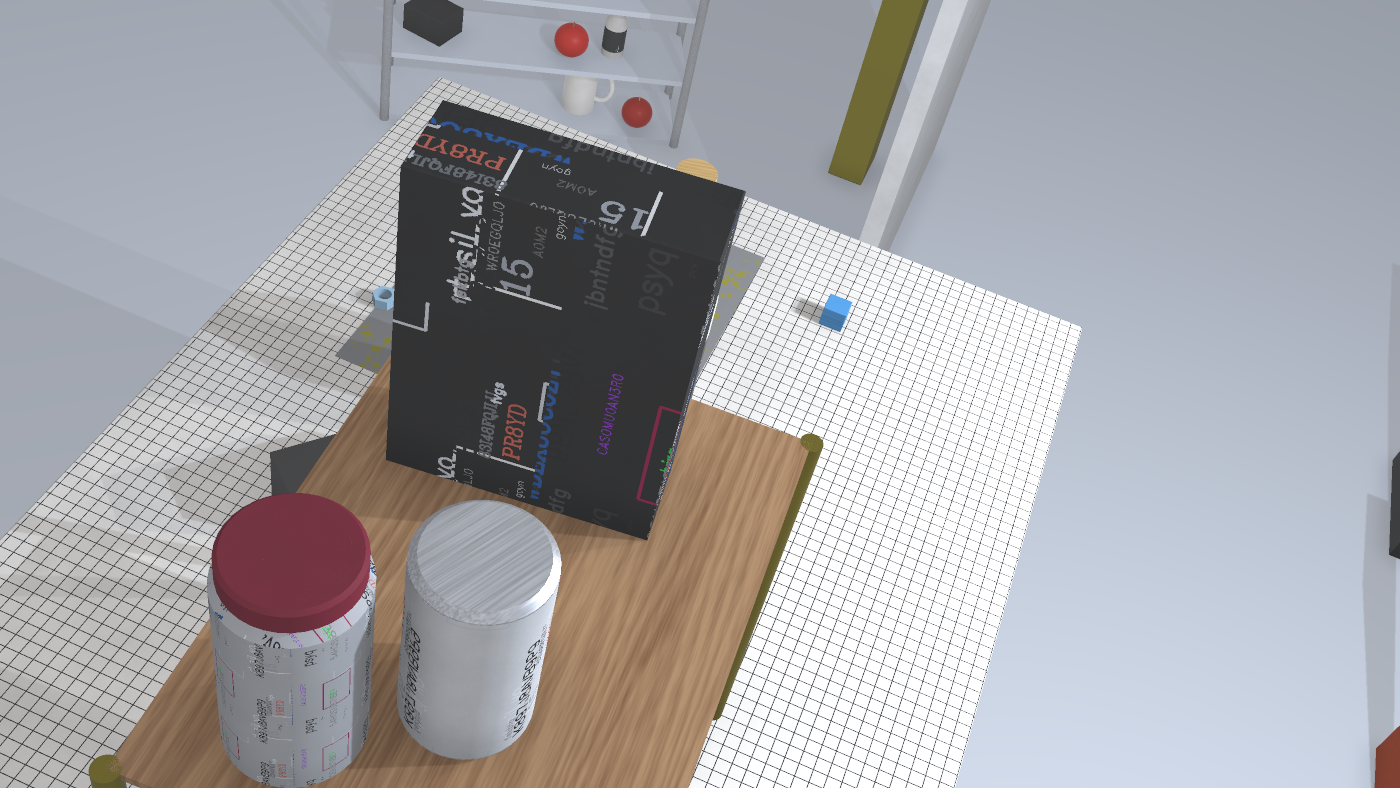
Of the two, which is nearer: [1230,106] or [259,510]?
[259,510]

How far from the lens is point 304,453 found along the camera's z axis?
3.706 ft

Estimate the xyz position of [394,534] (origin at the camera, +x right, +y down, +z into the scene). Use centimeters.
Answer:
(-16.1, 7.4, 78.1)

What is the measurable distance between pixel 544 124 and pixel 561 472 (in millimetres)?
831

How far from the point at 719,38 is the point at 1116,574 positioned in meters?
1.56

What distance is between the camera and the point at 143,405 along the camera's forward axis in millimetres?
1199

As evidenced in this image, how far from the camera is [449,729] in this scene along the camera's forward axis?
0.68 metres

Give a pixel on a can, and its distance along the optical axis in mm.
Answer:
(475,627), 616 mm

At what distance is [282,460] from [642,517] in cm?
43.4

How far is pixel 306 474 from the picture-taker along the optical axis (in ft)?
3.66

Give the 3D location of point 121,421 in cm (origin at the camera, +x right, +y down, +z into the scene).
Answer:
(-46.3, 2.2, 118.4)

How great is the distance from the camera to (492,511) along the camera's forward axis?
0.65 m

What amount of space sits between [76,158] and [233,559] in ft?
7.81

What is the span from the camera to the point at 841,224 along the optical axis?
2992 millimetres

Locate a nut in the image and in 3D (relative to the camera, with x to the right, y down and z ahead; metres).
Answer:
(383, 302), at (-0.281, -0.081, 1.314)

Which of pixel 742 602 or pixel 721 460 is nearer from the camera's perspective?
pixel 742 602

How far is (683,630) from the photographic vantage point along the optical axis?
774 mm

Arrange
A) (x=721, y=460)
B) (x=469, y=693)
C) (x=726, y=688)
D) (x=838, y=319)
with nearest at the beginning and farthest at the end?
1. (x=469, y=693)
2. (x=721, y=460)
3. (x=726, y=688)
4. (x=838, y=319)

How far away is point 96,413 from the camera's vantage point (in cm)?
232.6
